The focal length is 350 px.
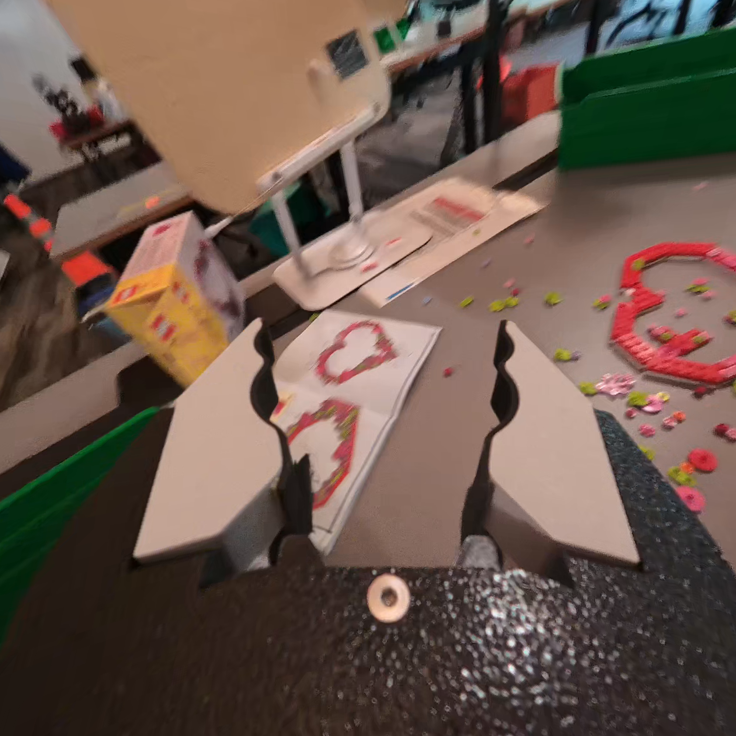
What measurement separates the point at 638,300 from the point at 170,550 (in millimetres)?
423

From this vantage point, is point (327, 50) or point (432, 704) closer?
point (432, 704)

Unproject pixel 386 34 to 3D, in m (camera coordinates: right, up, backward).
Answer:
(0.091, 1.603, -1.615)

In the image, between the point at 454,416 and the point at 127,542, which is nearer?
the point at 127,542

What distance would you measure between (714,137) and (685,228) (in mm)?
194

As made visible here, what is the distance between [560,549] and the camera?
60mm

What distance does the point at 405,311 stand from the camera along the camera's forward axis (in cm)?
43.5

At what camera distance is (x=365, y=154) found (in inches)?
122.83

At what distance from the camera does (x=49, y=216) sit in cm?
431.8

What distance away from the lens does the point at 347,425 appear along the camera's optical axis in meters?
0.347

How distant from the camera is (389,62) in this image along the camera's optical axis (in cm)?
150.3

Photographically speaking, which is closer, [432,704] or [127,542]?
[432,704]

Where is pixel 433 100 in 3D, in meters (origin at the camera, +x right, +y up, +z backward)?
(0.722, 2.911, -3.652)

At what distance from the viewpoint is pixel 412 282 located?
0.468m

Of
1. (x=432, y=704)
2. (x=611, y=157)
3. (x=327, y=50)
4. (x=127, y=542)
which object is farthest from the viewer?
(x=611, y=157)

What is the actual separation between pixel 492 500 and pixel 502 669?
0.029m

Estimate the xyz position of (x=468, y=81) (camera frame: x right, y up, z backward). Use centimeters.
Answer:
(60.4, 171.4, -199.7)

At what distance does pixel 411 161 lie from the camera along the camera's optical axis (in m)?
2.732

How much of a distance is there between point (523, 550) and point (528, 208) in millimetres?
548

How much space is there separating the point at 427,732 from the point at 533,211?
571 millimetres

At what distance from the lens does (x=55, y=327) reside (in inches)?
98.89

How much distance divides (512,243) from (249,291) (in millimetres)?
401

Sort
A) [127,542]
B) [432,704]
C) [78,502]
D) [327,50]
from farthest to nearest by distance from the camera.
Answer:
[327,50] → [78,502] → [127,542] → [432,704]
